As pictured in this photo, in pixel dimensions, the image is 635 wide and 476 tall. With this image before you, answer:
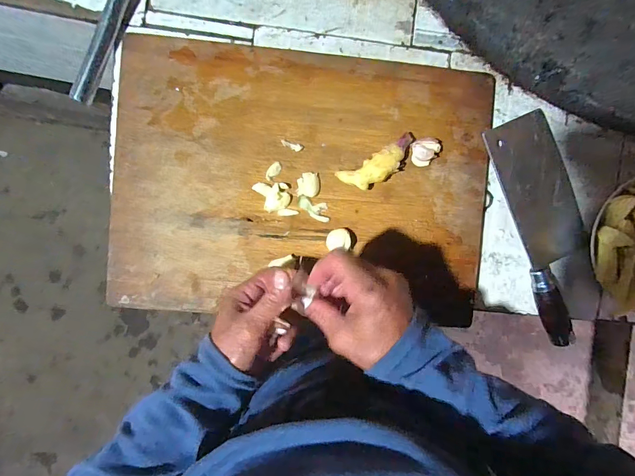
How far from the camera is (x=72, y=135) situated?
1.222 m

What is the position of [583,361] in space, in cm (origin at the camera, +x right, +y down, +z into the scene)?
(100.5, 46.6, 130.8)

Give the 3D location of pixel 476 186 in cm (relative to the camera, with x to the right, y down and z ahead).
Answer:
(19.9, -6.4, 43.4)

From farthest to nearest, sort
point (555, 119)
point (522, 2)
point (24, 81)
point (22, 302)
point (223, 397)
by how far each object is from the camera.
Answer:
point (22, 302)
point (24, 81)
point (555, 119)
point (522, 2)
point (223, 397)

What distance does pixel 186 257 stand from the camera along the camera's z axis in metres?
0.416

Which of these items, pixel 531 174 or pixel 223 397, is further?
pixel 531 174

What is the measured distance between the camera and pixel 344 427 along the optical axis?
235mm

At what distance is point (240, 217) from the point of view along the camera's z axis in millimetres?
419

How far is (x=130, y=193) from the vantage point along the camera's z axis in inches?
15.96

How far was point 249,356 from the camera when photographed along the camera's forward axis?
30.5 cm

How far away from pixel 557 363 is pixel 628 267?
3.732 ft

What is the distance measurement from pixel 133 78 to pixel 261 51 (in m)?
0.151

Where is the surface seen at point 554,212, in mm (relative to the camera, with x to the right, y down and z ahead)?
(310, -33, 453)

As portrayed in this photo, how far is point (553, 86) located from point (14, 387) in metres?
1.710

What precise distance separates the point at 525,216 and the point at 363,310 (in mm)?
291

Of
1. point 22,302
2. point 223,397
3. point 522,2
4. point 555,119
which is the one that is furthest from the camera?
point 22,302

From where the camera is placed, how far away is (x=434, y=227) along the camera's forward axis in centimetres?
42.9

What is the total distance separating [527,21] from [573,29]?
0.050m

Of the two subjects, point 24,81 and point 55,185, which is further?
point 55,185

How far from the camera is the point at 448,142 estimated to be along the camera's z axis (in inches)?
16.87

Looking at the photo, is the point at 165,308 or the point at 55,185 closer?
the point at 165,308

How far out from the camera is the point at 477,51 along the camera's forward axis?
438 millimetres

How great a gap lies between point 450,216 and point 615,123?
0.252 meters
